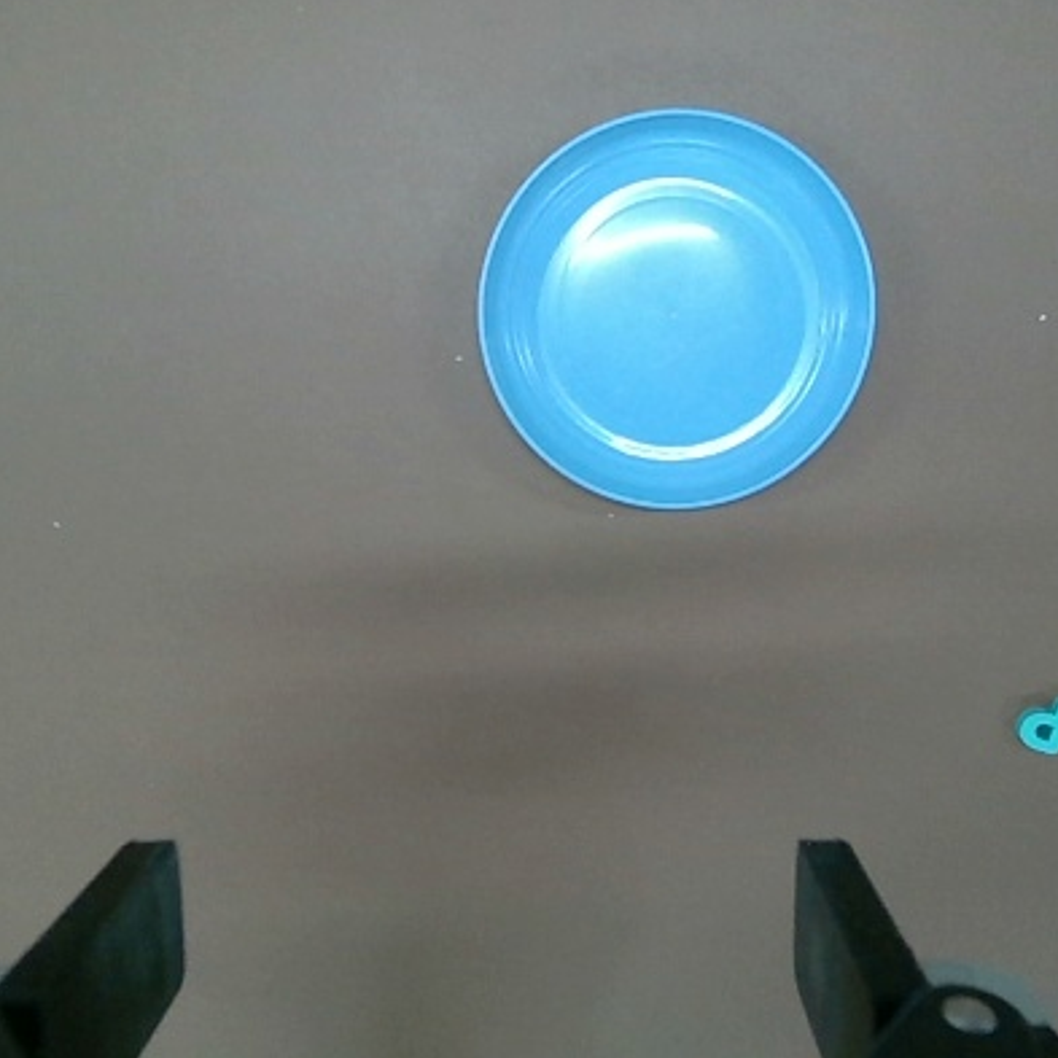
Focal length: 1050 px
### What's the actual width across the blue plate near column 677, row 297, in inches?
Approximately 7.7 inches.

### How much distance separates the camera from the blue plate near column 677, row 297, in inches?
Approximately 21.1 inches.

